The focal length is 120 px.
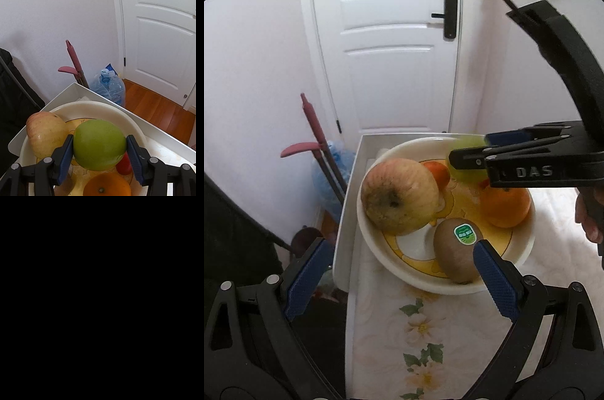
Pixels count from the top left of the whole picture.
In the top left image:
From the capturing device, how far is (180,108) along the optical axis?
0.982 m

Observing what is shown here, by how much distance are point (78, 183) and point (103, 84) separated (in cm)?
66.6

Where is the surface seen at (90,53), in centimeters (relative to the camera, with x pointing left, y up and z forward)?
(5.7, 34.3, 83.7)

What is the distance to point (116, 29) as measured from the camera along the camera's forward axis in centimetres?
92.2

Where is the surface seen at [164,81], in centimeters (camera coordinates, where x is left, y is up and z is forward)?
(-63.9, 17.4, 98.1)

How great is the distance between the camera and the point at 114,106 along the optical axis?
175 mm

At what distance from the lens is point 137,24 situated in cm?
78.0

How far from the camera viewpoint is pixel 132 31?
2.831 feet

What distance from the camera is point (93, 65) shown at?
93.4 cm

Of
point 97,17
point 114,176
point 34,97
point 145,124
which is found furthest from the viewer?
point 97,17

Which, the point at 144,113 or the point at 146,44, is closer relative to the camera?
the point at 146,44

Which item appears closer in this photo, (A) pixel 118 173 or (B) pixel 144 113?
(A) pixel 118 173

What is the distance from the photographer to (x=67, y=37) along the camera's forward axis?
622 millimetres

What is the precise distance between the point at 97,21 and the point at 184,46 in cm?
67.4

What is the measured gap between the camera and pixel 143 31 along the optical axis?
31.30 inches

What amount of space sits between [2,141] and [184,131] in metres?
1.268

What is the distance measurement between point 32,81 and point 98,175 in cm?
62.3
